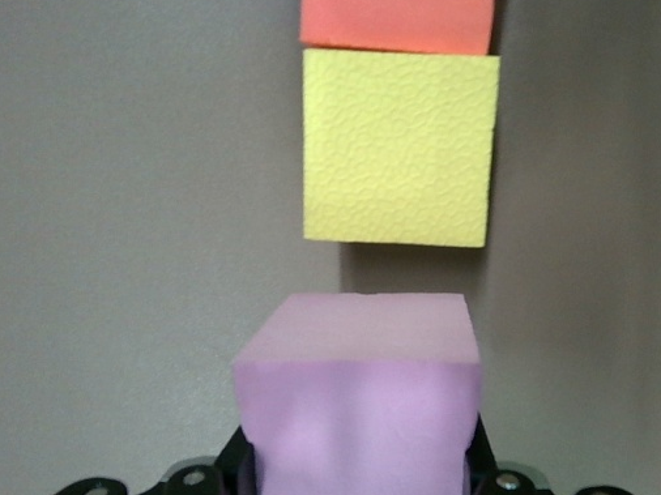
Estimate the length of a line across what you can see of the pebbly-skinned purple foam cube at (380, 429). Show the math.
True size ≈ 5.8 cm
Endpoints: (243, 429), (473, 429)
Apparent size = 473 − 243 = 230 px
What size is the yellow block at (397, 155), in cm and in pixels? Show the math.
True size ≈ 5.9 cm
Endpoints: (394, 242), (402, 54)
Apparent size = √((402 − 394)² + (242 − 54)²) = 188 px
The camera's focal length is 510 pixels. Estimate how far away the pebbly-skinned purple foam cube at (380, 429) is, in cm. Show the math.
Depth = focal length × true size / apparent size = 510 × 5.8 / 230 = 12.9 cm
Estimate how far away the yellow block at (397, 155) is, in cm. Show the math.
Depth = focal length × true size / apparent size = 510 × 5.9 / 188 = 16.0 cm
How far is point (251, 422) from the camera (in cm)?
12.7
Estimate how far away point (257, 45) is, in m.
0.21
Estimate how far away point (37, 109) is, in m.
0.20
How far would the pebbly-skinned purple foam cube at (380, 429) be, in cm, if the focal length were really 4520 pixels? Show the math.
Depth = focal length × true size / apparent size = 4520 × 5.8 / 230 = 114.0 cm
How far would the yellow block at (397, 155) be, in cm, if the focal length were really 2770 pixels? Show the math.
Depth = focal length × true size / apparent size = 2770 × 5.9 / 188 = 86.9 cm
